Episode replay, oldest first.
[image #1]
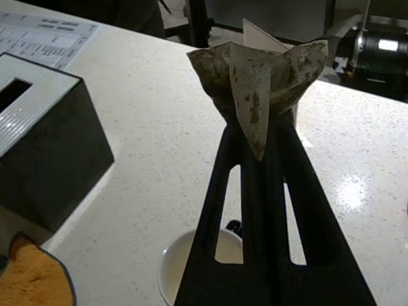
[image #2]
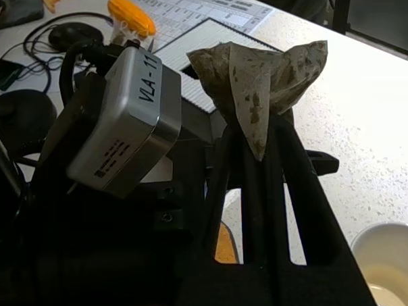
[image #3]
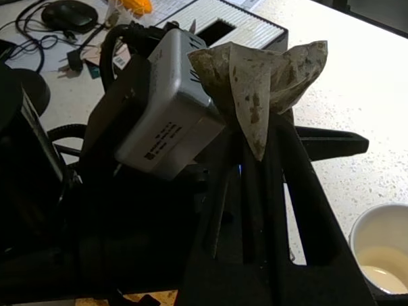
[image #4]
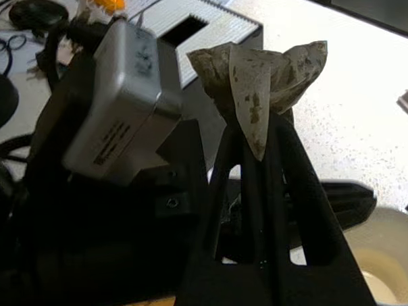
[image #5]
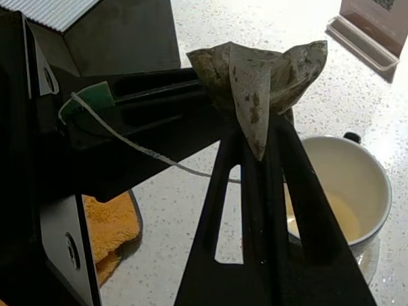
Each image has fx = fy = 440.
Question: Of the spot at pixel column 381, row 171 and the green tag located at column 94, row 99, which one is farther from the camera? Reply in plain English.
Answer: From the camera's viewpoint, the farther of the green tag located at column 94, row 99 and the spot at pixel column 381, row 171 is the spot at pixel column 381, row 171.

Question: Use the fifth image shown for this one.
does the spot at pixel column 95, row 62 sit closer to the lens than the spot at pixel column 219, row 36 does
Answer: yes

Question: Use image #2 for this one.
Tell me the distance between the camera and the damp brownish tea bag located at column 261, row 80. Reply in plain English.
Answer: In camera coordinates, the damp brownish tea bag located at column 261, row 80 has a depth of 11.2 cm.

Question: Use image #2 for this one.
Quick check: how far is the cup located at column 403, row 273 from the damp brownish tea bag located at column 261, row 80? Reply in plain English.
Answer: The cup located at column 403, row 273 and the damp brownish tea bag located at column 261, row 80 are 39.8 cm apart.

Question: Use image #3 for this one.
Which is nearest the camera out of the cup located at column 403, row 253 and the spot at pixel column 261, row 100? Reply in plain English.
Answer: Comparing the cup located at column 403, row 253 with the spot at pixel column 261, row 100, the nearer to the camera is the spot at pixel column 261, row 100.

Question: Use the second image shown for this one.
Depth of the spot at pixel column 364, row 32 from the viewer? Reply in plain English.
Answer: The range from the camera to the spot at pixel column 364, row 32 is 201.5 cm.

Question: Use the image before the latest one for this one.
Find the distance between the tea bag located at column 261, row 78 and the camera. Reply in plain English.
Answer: The distance from the camera to the tea bag located at column 261, row 78 comes out to 11.2 cm.

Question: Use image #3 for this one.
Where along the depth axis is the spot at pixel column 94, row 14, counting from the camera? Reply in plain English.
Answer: The spot at pixel column 94, row 14 is at a depth of 80.7 cm.

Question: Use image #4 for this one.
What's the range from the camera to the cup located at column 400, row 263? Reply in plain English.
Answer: The cup located at column 400, row 263 has a depth from the camera of 40.2 cm.

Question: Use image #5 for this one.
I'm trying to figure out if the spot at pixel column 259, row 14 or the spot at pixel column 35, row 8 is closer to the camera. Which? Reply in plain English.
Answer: The nearer to the camera, of the spot at pixel column 259, row 14 and the spot at pixel column 35, row 8, is the spot at pixel column 35, row 8.

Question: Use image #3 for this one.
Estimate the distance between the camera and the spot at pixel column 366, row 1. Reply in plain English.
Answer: Measured from the camera, the spot at pixel column 366, row 1 is 191.7 cm away.

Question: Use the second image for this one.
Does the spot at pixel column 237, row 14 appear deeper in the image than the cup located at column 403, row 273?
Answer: yes

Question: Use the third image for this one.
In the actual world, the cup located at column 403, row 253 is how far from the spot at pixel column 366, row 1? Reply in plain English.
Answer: The distance separating the cup located at column 403, row 253 and the spot at pixel column 366, row 1 is roughly 177.2 cm.

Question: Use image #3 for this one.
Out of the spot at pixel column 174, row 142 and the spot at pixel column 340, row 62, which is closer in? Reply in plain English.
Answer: Comparing the spot at pixel column 174, row 142 and the spot at pixel column 340, row 62, the smaller distance from the camera belongs to the spot at pixel column 174, row 142.

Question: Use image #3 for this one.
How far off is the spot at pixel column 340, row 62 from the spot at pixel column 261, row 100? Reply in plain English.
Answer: In the real scene, the spot at pixel column 261, row 100 and the spot at pixel column 340, row 62 are separated by 60.2 cm, point to point.

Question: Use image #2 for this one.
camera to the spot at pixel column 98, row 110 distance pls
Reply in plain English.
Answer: The range from the camera to the spot at pixel column 98, row 110 is 16.8 cm.

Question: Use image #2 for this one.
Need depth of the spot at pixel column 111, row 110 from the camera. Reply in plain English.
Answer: The depth of the spot at pixel column 111, row 110 is 15.9 cm.

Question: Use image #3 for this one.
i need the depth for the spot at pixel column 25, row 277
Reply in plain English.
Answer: Measured from the camera, the spot at pixel column 25, row 277 is 20.7 cm away.

